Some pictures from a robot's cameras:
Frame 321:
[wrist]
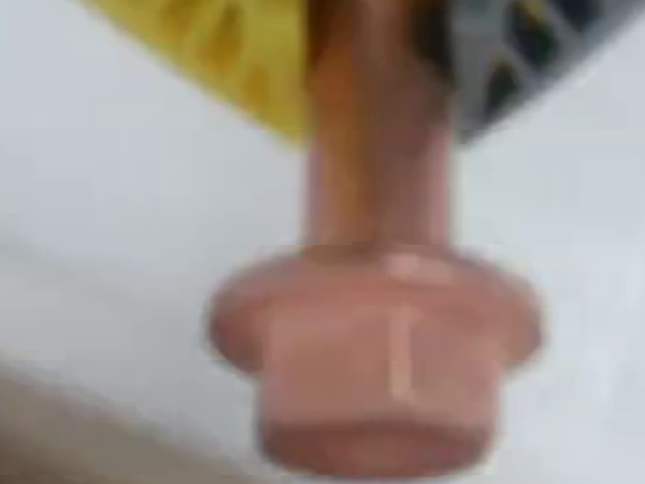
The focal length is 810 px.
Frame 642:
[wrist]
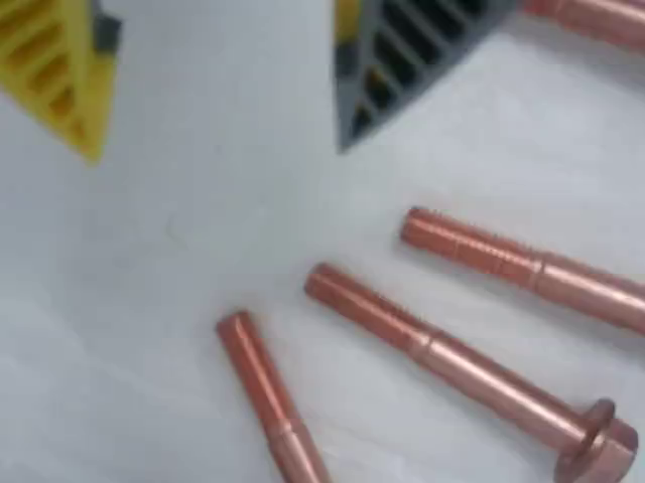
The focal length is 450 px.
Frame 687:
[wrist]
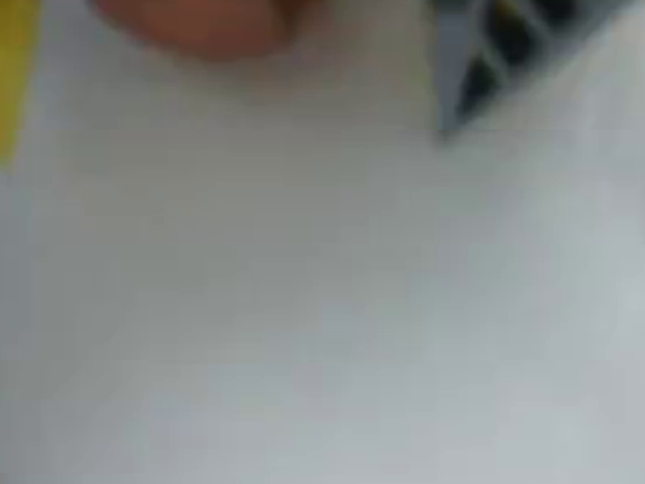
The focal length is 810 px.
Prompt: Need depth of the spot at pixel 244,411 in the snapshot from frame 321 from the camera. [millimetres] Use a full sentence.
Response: The camera is separated from the spot at pixel 244,411 in the snapshot from frame 321 by 227 mm.

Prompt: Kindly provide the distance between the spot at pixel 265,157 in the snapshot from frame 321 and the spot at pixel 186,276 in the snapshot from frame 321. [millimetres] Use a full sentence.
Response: The estimated distance from the spot at pixel 186,276 in the snapshot from frame 321 to the spot at pixel 265,157 in the snapshot from frame 321 is 40 mm.

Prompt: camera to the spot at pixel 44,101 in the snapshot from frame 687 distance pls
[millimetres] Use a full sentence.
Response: Measured from the camera, the spot at pixel 44,101 in the snapshot from frame 687 is 138 mm away.

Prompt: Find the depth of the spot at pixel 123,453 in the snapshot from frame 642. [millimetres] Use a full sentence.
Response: The camera sees the spot at pixel 123,453 in the snapshot from frame 642 at a depth of 184 mm.

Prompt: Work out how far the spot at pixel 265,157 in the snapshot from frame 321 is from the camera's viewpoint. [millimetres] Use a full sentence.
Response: The z-distance from the camera to the spot at pixel 265,157 in the snapshot from frame 321 is 237 mm.

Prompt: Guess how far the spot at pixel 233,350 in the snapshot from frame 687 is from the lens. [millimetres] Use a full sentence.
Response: By my estimate, the spot at pixel 233,350 in the snapshot from frame 687 is 140 mm from the camera.

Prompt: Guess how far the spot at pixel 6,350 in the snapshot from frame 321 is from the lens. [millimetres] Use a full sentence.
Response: Looking through the camera, the spot at pixel 6,350 in the snapshot from frame 321 is about 228 mm away.

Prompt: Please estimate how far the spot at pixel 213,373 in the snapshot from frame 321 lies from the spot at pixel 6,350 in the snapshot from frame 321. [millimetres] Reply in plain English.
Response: Straight-line distance, the spot at pixel 213,373 in the snapshot from frame 321 to the spot at pixel 6,350 in the snapshot from frame 321: 55 mm.

